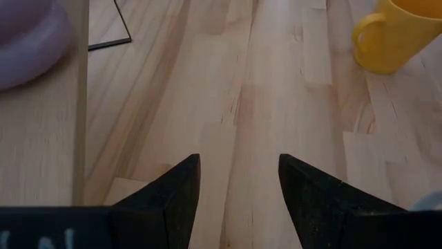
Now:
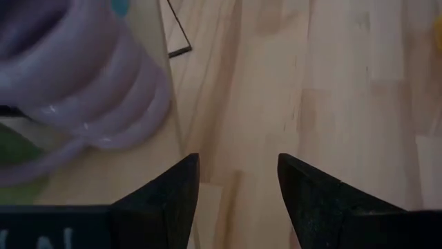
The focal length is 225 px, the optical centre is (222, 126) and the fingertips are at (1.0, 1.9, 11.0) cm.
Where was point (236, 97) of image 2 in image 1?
[174, 89]
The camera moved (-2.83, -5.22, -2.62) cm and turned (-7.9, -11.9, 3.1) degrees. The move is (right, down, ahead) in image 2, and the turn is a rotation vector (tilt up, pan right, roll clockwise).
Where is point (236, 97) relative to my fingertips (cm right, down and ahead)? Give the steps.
Match in image 1: (174, 89)
Lens distortion: small
Corrected for the turn = (174, 89) rotated by (7.9, 11.9, -3.1) degrees = (218, 59)
Shift in y = 59 − 97 = -38 px
Pixels from centre = 59 − 126 = -67 px
Depth = (focal length × move down − pixels from centre × move ahead) ÷ shift = (225 × (-5.22) − (-67) × (-2.62)) ÷ (-38) = (-1174.5 − 175.54) ÷ (-38) = -1350.04 ÷ (-38) = 35.5 cm
Right of the camera = (x − centre x) × depth ÷ focal length = (236 − 222) × 35.5 ÷ 225 = 2.2 cm
Down from the camera = (y − centre y) × depth ÷ focal length = (97 − 126) × 35.5 ÷ 225 = -4.6 cm
From the fingertips = (right, down, depth) − fingertips = (2.2, -4.6, 35.5) − (1.0, 1.9, 11.0) = (1.2, -6.5, 24.5) cm
Between the fingers? no
